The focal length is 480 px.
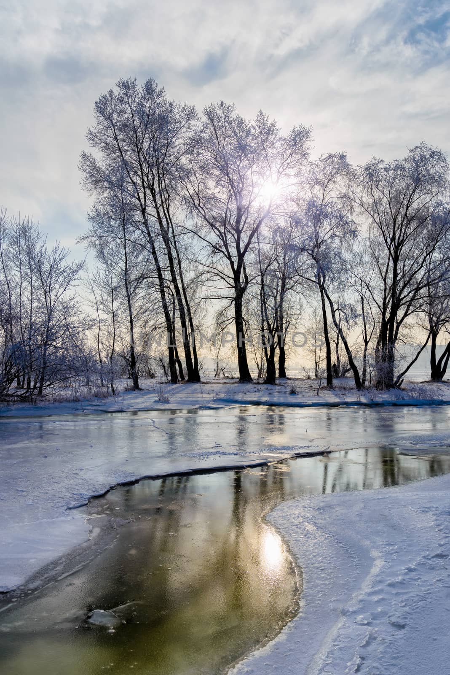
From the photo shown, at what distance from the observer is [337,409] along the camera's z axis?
647 inches

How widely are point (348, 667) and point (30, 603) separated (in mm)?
2225

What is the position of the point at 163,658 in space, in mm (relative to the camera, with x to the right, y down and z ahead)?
(-356, 1850, 2744)

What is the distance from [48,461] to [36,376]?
361 inches

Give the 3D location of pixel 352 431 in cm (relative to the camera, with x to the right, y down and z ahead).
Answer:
(299, 222, 1122)

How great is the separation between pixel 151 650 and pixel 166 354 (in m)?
24.8

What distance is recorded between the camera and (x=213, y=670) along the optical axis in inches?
104

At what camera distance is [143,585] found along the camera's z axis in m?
3.64

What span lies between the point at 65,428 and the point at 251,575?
8.34m

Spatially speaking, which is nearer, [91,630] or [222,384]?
[91,630]

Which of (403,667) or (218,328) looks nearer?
(403,667)

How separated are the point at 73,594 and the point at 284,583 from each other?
5.28ft

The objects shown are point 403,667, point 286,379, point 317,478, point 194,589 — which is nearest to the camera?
point 403,667

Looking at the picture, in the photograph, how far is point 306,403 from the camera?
56.4 ft

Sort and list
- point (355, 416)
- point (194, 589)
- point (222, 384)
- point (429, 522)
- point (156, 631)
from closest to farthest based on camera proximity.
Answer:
point (156, 631) → point (194, 589) → point (429, 522) → point (355, 416) → point (222, 384)

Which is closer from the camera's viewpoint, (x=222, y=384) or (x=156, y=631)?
(x=156, y=631)

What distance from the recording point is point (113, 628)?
308 centimetres

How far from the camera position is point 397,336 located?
23109 millimetres

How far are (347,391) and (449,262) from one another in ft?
25.2

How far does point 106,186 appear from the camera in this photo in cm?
2273

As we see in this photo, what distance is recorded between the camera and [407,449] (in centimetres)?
920

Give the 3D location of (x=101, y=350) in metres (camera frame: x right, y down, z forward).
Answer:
(-6.01, 0.65, 23.20)

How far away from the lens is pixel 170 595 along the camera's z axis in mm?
3506
